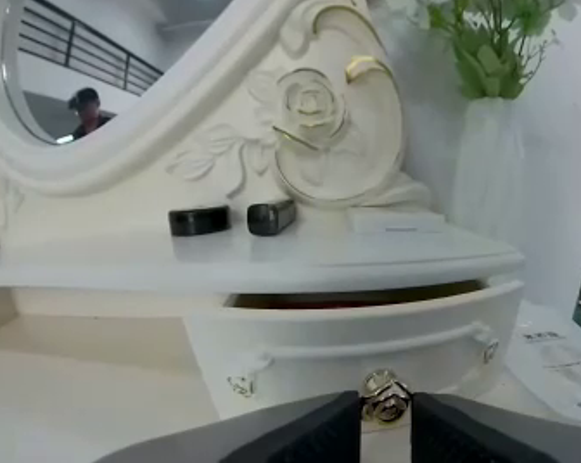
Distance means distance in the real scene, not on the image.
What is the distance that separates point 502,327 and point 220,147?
255 millimetres

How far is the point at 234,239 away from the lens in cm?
18.2

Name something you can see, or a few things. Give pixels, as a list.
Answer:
- small metal drawer knob [383, 396]

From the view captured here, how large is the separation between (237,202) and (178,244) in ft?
0.25

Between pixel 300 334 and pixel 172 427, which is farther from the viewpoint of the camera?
pixel 172 427

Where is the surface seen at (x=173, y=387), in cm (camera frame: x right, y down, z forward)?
(-8.8, 10.4, 16.8)

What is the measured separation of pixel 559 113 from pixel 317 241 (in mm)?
367

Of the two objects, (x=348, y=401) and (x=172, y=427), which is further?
(x=172, y=427)

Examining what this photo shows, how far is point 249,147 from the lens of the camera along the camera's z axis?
23.9cm

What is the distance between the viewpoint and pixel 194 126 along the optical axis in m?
0.24

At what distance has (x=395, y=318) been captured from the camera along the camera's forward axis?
0.329 ft

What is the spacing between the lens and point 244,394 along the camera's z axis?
118mm

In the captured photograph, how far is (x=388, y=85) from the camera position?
20.8 centimetres

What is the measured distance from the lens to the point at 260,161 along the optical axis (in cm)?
23.9

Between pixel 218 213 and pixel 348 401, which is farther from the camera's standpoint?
pixel 218 213

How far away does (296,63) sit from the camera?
0.22 m

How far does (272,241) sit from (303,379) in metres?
0.09

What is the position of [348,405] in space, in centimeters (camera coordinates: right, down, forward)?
(1.8, 6.5, 8.4)
